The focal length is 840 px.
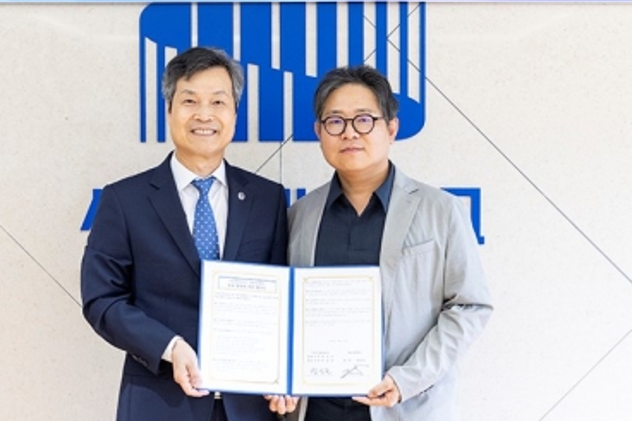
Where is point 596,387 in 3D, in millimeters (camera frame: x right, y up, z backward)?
(853, -536, -2606)

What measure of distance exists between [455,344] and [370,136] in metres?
0.50

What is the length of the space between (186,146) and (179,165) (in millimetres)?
61

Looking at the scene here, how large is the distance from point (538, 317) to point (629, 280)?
29 centimetres

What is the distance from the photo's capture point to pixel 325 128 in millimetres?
1929

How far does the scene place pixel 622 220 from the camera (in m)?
2.57

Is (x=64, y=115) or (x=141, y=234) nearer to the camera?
(x=141, y=234)

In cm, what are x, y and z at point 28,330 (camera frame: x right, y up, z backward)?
(-89, -37, -257)

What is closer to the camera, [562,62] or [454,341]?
[454,341]

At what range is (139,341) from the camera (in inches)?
70.4

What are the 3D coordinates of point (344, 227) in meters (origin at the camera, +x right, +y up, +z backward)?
(0.07, -0.04, -1.97)

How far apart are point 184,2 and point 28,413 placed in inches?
53.1

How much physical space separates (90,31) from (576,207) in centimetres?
157

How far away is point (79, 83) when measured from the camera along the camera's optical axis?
2507mm

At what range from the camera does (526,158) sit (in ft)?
8.37

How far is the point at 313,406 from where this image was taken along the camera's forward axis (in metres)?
1.97

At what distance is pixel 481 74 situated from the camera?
2528 mm

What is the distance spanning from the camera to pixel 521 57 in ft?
8.28

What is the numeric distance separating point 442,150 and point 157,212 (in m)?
1.01

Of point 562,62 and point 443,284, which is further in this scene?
point 562,62

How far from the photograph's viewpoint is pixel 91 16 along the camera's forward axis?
2.48 meters
